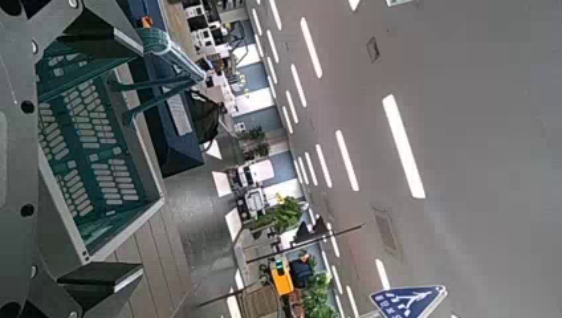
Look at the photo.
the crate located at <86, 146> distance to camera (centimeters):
37.7
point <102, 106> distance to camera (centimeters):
37.6
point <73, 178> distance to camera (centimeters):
37.6
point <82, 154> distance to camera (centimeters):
37.7
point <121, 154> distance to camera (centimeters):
38.2
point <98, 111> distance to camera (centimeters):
37.5
